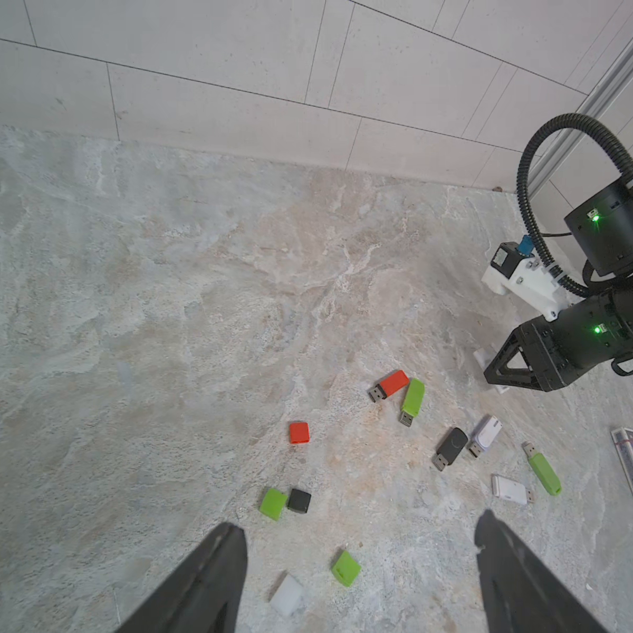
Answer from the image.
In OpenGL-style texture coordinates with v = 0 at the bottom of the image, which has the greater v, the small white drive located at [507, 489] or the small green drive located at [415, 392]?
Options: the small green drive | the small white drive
the small green drive

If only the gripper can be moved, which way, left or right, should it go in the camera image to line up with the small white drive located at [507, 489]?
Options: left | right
right

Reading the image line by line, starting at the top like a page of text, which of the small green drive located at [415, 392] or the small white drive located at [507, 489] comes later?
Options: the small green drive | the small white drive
the small white drive

